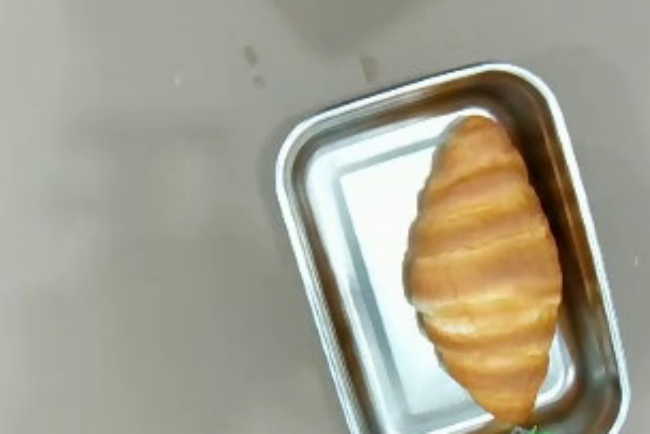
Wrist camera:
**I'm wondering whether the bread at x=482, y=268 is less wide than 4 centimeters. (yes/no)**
No.

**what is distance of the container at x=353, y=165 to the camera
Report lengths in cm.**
Approximately 36.8 centimeters.

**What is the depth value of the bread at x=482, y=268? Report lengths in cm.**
About 33.0 centimeters from the camera.

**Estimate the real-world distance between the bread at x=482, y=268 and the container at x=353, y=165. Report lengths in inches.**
Around 3.2 inches, point to point.

